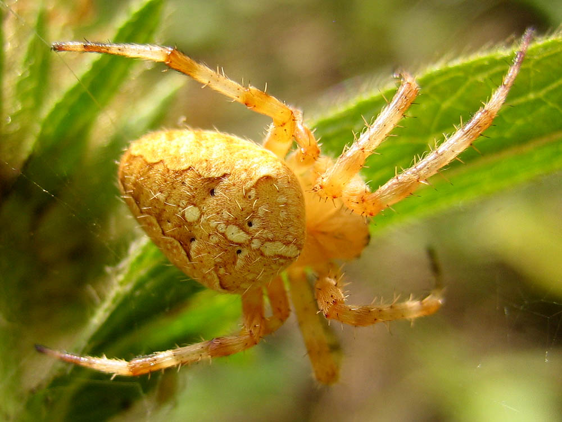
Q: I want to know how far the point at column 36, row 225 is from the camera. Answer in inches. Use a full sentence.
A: The camera sees the point at column 36, row 225 at a depth of 1.1in.
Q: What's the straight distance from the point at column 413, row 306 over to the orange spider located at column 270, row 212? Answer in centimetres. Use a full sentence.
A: The Euclidean distance from the point at column 413, row 306 to the orange spider located at column 270, row 212 measures 0.8cm.
